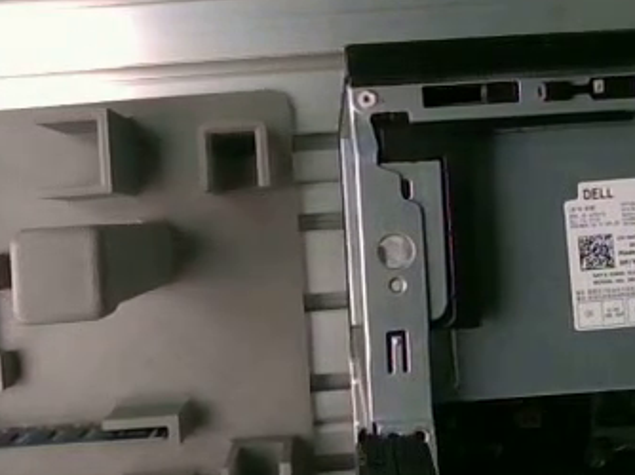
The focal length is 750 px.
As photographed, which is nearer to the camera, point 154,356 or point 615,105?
point 615,105

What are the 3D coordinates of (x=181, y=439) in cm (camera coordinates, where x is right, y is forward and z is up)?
(-6.2, 35.4, -9.2)

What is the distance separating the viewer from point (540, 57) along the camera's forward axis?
20.1 cm

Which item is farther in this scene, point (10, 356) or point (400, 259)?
point (10, 356)

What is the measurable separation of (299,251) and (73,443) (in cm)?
13.6

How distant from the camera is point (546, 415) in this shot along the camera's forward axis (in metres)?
0.348

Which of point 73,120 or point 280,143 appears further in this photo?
point 280,143

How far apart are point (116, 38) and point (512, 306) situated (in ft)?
0.827

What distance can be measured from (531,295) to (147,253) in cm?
16.8

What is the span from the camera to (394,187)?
200mm

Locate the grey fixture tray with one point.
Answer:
(76,369)

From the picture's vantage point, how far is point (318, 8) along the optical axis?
14.56 inches

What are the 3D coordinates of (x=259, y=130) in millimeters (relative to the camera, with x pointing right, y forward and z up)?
(-25, 329, 47)

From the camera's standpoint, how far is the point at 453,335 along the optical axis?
0.215 meters

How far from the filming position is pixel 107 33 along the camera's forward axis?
1.223ft

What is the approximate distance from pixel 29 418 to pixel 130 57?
7.21 inches

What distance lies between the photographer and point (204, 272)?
369 mm

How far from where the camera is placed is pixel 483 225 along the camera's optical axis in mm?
213
